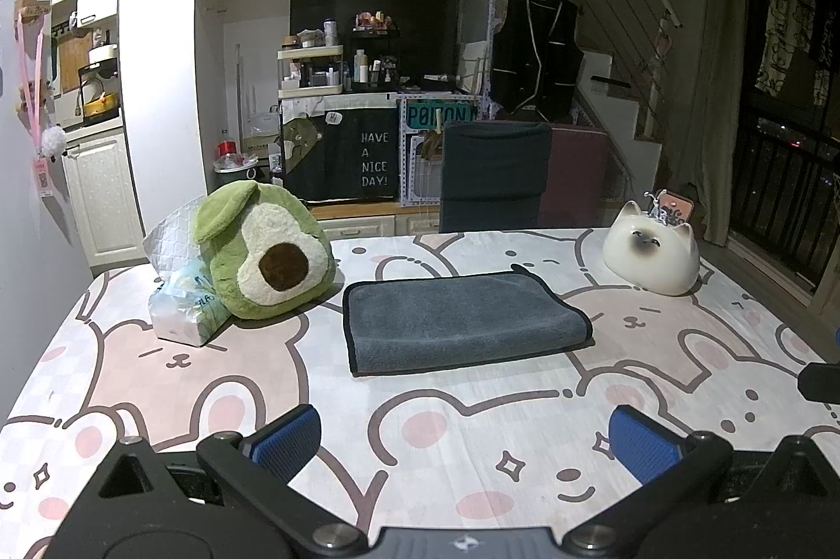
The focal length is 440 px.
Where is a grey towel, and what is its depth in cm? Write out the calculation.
Position in the image: (463, 322)
Edge pixels: (344, 333), (572, 306)
Apparent span = √((572 − 344)² + (333 − 306)²) = 230 px
Physical span ≈ 29.7 cm
Depth = focal length × physical span ÷ apparent span = 440 × 29.7 ÷ 230 = 56.8 cm
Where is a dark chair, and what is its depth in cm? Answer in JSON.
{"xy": [496, 185], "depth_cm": 141.6}
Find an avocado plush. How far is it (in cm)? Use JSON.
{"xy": [264, 252], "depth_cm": 51.6}
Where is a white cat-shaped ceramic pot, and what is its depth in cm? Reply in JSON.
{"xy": [651, 255], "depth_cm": 65.1}
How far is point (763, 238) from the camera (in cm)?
256.8
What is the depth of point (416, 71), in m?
2.223
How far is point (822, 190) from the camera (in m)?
2.012
